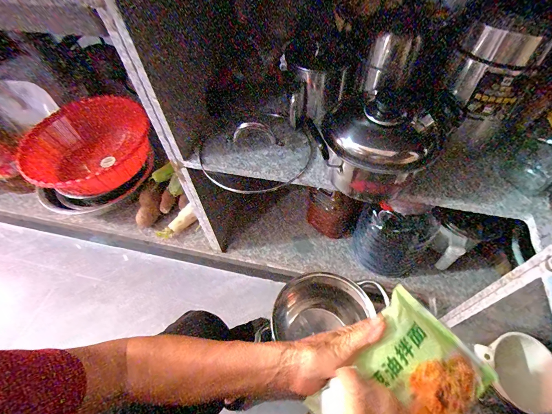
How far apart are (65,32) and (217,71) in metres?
0.248

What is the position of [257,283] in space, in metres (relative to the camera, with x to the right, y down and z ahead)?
(-0.052, 0.218, 0.818)

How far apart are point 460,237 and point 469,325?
0.724 feet

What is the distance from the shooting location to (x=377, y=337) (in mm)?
302

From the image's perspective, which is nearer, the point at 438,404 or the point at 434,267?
the point at 438,404

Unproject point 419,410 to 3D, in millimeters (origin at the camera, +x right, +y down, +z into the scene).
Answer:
(142, 202, 286)

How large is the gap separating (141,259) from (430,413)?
83.2 cm

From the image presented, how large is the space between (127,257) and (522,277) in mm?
965

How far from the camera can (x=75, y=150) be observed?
0.906 metres

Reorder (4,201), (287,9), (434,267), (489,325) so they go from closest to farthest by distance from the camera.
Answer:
(287,9) < (489,325) < (434,267) < (4,201)

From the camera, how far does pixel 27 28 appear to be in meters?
0.449

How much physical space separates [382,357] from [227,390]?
0.558 feet

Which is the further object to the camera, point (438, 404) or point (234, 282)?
point (234, 282)

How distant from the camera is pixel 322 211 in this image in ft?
2.675

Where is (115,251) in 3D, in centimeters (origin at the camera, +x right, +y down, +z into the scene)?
(-50.9, 14.0, 91.4)

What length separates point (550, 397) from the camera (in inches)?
19.76

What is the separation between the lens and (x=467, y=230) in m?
0.695

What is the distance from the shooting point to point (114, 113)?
2.920ft

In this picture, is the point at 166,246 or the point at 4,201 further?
the point at 4,201

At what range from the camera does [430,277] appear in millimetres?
740

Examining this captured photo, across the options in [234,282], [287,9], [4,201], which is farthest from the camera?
[4,201]

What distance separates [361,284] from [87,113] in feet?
3.057

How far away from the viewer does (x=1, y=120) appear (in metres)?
0.914
